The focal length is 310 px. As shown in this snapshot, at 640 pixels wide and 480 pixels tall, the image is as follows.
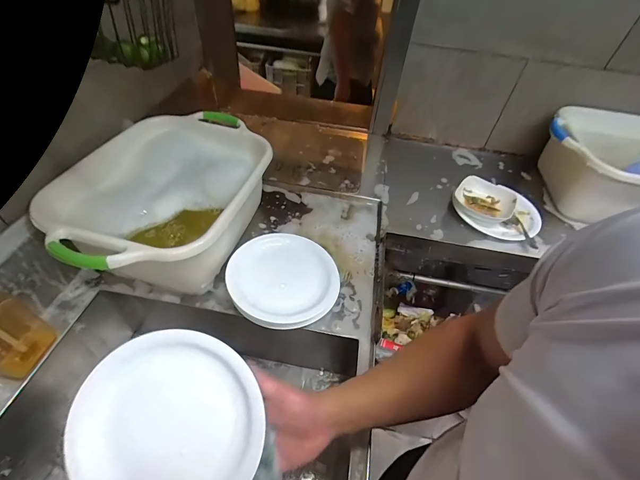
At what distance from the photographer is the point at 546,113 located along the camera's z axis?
1.139 meters

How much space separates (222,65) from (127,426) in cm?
122.7

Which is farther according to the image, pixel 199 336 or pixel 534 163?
pixel 534 163

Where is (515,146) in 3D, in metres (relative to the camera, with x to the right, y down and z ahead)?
(0.753, -0.362, 1.201)

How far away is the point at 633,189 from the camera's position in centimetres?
85.2

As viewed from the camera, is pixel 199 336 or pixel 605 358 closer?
pixel 605 358

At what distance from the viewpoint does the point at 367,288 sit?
69.0 cm

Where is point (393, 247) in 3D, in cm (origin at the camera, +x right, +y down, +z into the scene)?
(18.9, 2.0, 80.0)

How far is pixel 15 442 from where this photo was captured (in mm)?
513

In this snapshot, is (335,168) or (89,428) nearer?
(89,428)

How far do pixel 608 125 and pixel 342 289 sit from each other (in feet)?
3.372

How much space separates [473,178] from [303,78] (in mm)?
1885

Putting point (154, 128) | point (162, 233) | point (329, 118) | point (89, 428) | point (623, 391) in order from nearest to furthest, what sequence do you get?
point (623, 391) < point (89, 428) < point (162, 233) < point (154, 128) < point (329, 118)

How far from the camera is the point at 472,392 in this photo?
1.276ft

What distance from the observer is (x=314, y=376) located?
0.748 m

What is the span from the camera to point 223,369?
0.403 metres

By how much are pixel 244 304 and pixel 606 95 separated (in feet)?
4.183

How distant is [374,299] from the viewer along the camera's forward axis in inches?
26.38

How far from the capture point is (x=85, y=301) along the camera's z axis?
612mm

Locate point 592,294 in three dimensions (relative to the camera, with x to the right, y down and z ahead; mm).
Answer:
(171, 34, 195)

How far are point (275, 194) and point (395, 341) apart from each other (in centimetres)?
62.8

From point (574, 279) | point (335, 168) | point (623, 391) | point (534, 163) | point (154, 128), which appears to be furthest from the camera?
point (534, 163)

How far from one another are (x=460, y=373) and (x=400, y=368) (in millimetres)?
73
